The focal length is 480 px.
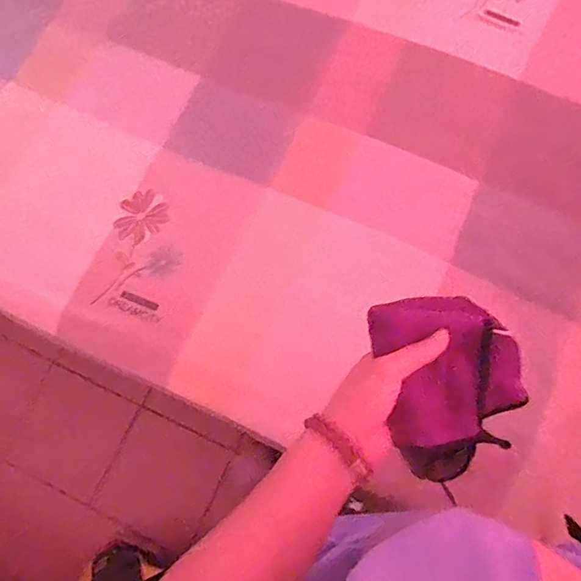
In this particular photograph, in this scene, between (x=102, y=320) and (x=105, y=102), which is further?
(x=105, y=102)

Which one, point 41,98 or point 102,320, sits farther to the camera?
point 41,98

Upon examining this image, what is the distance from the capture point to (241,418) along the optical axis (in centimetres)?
83.8

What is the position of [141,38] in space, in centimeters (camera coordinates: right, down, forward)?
(-31.6, -53.5, 102.4)

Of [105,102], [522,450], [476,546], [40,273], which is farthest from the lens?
[105,102]

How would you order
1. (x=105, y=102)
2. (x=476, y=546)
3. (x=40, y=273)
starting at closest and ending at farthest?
(x=476, y=546)
(x=40, y=273)
(x=105, y=102)

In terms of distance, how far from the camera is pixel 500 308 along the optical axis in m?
0.85

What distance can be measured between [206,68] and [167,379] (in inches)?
25.00

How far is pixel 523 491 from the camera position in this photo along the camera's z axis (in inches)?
31.28

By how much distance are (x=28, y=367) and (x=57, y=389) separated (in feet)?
0.59

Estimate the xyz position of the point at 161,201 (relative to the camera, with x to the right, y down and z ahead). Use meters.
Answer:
(-0.247, -0.171, 0.923)

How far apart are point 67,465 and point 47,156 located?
0.85 metres

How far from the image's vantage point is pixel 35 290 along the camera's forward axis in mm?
885

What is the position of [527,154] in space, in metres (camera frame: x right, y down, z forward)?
(0.462, -0.265, 0.939)

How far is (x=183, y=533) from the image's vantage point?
1.27 meters

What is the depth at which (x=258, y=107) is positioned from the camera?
3.280 feet

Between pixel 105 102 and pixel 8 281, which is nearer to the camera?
pixel 8 281

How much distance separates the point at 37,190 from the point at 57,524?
3.006ft

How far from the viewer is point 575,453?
2.600 ft

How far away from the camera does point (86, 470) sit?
134.7 cm

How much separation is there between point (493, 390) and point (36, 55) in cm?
113.3

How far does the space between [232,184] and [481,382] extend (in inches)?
24.70

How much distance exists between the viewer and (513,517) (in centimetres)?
78.7
